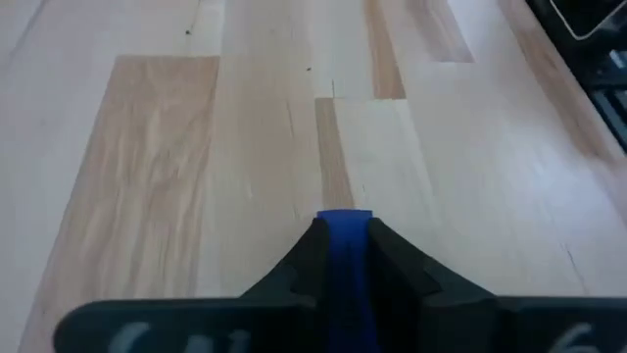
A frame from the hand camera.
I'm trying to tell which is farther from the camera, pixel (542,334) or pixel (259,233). It's pixel (259,233).
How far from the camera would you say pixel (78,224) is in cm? Roughly 9.0 cm.
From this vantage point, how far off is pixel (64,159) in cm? Its depth is about 9.9 cm.
